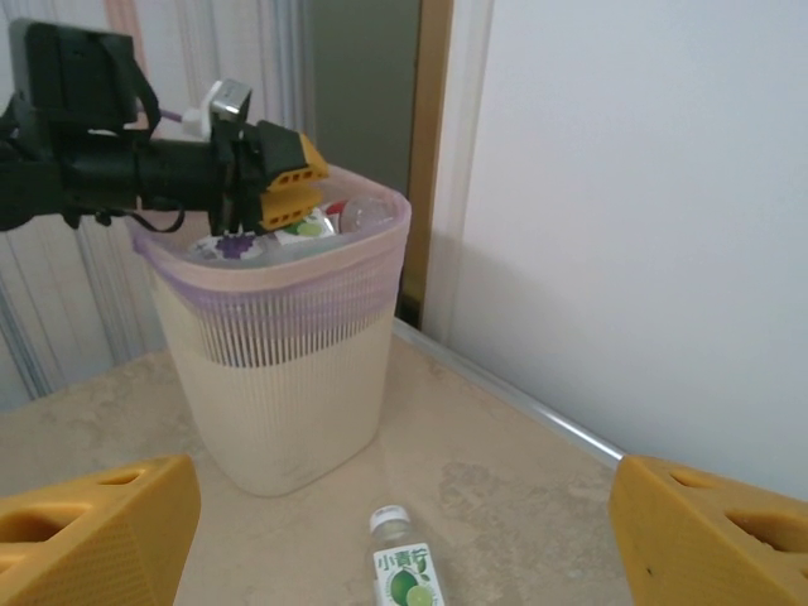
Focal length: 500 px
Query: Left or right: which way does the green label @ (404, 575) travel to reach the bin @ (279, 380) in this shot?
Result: Left.
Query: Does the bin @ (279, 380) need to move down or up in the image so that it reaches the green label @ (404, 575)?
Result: Down.
